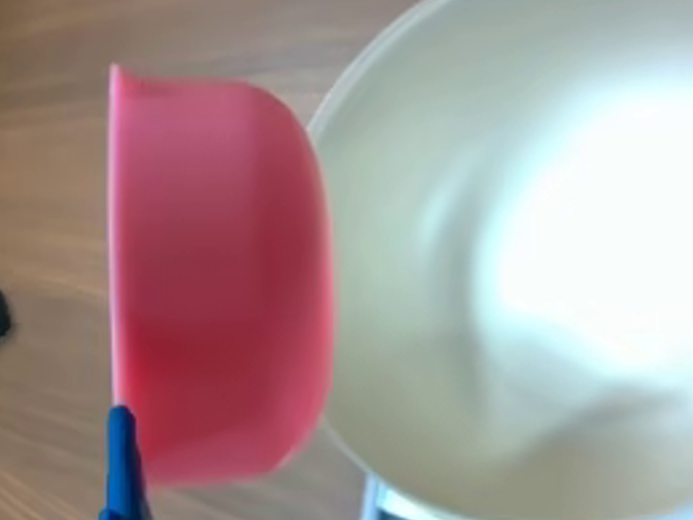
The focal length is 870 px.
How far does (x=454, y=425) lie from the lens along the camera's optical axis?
1.012 feet

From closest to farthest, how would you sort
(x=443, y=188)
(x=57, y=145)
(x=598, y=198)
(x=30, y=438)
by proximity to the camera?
(x=598, y=198), (x=443, y=188), (x=30, y=438), (x=57, y=145)

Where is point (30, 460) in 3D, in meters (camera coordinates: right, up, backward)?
(-0.195, -0.125, -0.508)

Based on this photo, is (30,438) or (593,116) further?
(30,438)

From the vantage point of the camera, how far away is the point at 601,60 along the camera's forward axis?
0.30 m

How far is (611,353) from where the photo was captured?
303 millimetres

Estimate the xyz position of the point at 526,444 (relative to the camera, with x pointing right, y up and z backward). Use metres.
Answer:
(0.057, -0.061, -0.303)

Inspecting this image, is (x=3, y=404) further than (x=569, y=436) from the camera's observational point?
Yes

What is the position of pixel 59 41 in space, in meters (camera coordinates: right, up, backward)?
(-0.199, 0.153, -0.578)

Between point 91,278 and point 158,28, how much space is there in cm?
15.9

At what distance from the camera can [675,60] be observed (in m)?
0.29

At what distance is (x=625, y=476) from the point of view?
27.6cm

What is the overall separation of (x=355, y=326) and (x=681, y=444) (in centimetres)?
10.5

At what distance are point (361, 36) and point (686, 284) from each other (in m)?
0.21

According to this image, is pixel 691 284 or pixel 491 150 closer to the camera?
pixel 691 284

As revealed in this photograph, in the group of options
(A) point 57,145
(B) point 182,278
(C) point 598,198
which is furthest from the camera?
(A) point 57,145

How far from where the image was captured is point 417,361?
322 millimetres

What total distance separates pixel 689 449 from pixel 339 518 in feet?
0.53

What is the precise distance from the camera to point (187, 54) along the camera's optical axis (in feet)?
1.64

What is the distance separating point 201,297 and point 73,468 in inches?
15.45

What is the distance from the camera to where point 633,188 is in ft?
1.01

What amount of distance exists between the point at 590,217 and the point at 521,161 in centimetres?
3.1

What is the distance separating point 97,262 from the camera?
0.51 meters
